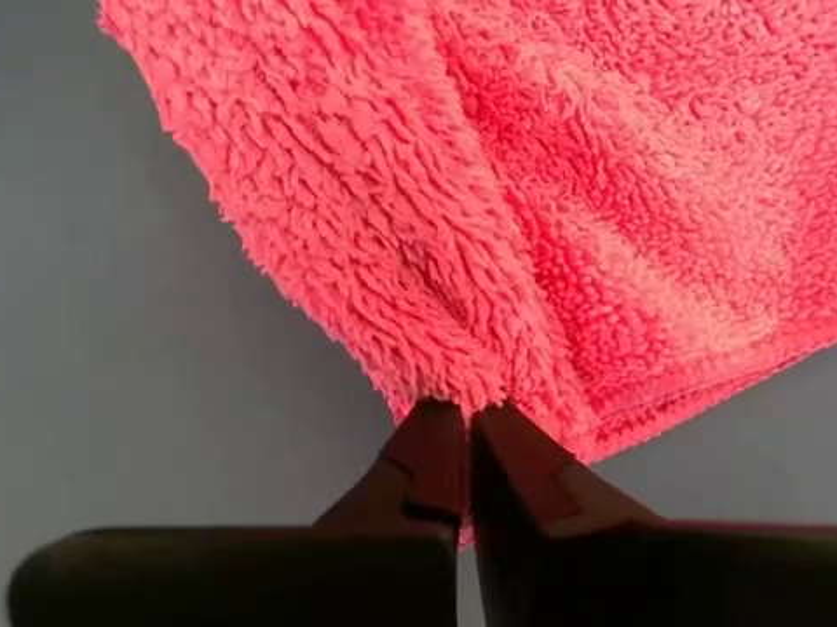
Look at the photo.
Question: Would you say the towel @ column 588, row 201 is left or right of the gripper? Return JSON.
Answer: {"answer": "right"}

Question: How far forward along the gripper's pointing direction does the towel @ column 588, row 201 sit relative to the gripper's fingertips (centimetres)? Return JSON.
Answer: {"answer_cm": 1.5}

